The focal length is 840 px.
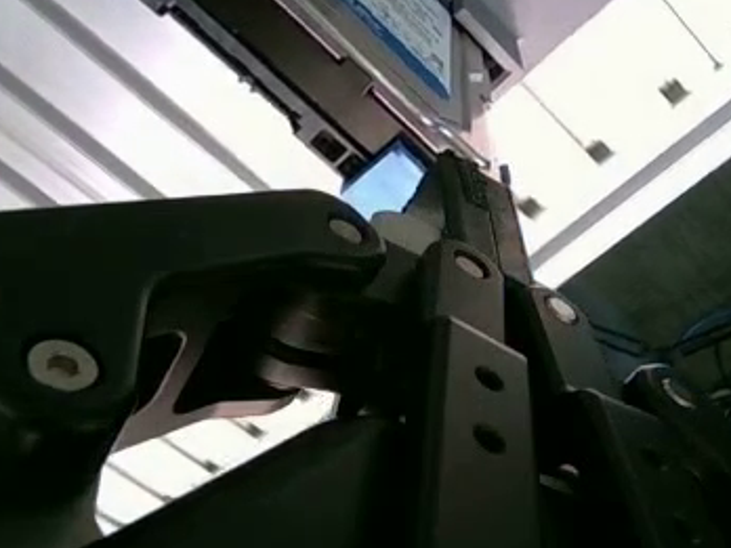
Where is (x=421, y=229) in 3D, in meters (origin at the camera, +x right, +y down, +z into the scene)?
(0.009, -0.007, 0.140)

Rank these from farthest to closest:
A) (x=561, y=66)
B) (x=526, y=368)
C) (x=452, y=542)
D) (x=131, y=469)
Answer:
(x=131, y=469) > (x=561, y=66) > (x=526, y=368) > (x=452, y=542)

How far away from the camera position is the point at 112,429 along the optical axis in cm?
7.8

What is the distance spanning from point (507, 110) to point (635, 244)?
1018mm

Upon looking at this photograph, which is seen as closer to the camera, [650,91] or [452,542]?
[452,542]

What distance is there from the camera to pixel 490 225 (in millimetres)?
141

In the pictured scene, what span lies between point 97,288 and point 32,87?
1.010 feet

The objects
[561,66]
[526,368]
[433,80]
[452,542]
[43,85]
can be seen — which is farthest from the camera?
[43,85]

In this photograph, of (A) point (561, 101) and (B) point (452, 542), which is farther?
(A) point (561, 101)

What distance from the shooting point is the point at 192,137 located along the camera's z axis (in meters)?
0.370

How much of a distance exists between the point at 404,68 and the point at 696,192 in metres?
1.149

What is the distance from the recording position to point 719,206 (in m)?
1.256

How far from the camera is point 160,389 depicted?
10.5 centimetres

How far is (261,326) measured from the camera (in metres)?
0.112

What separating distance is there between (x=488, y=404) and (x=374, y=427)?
0.013 meters

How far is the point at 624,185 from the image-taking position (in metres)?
0.367

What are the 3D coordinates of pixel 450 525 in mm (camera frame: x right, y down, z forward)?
(8, 22, 74)

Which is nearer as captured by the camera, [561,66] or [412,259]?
[412,259]

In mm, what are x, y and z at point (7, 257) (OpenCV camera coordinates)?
(-37, -2, 87)

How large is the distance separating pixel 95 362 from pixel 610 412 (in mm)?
57

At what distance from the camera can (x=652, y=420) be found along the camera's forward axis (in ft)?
0.330

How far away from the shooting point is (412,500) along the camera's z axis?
0.255 feet

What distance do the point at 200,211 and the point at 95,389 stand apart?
0.113 ft
